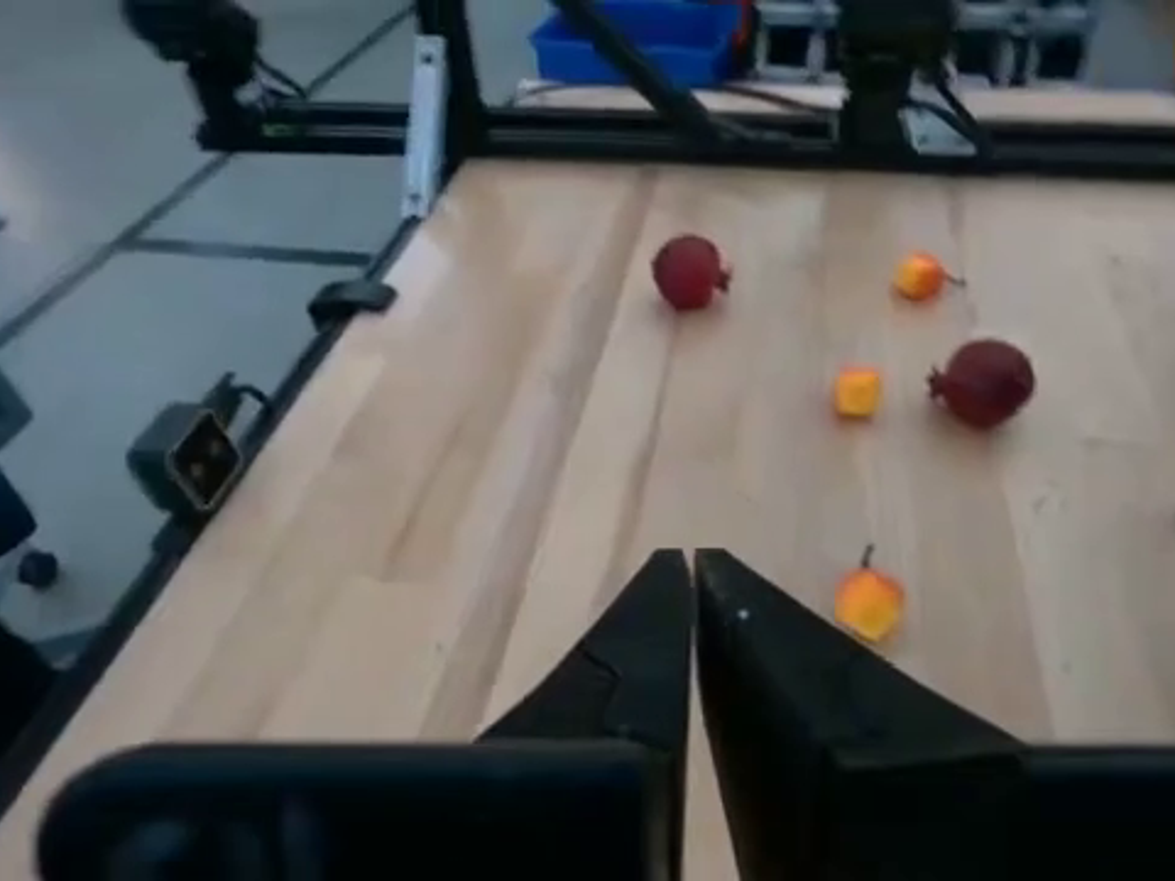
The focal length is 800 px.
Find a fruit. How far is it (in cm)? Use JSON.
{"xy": [982, 387], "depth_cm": 43.3}
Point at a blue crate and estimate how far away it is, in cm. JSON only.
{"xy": [679, 45], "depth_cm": 228.0}
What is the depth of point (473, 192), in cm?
69.3
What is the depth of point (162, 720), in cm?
35.3
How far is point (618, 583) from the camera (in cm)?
39.2
